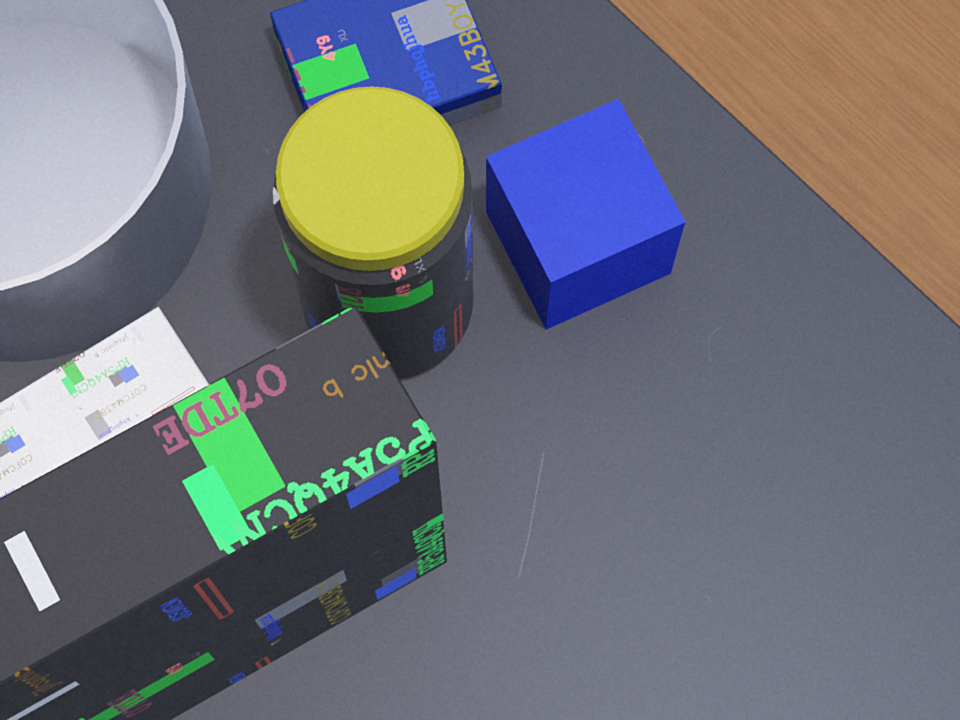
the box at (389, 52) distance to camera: 32.5 inches
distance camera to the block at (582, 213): 30.1 inches
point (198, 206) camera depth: 31.8 inches
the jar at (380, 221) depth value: 26.5 inches
